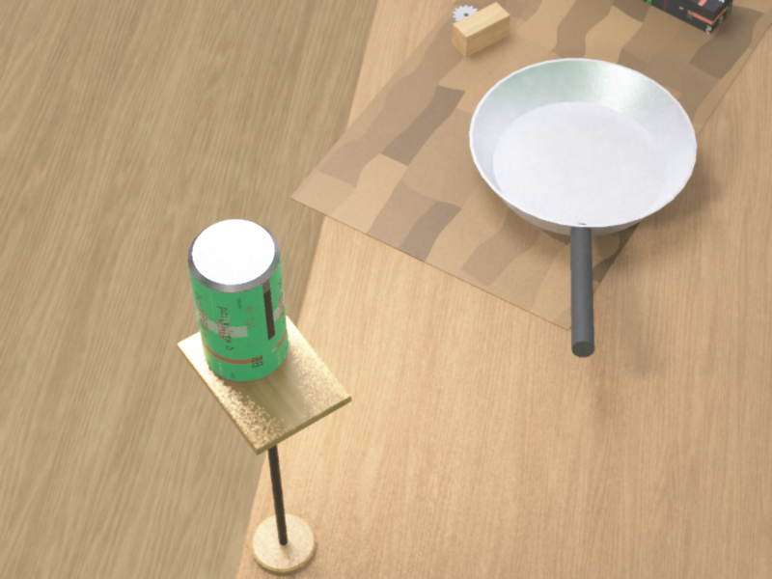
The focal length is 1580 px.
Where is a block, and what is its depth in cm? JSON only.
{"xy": [481, 29], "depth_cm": 178.5}
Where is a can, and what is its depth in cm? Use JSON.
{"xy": [239, 299], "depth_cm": 110.9}
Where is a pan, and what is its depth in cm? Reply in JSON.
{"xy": [582, 157], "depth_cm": 170.7}
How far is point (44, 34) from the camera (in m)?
3.13
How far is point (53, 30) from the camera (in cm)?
314.1
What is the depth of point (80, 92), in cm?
303.9
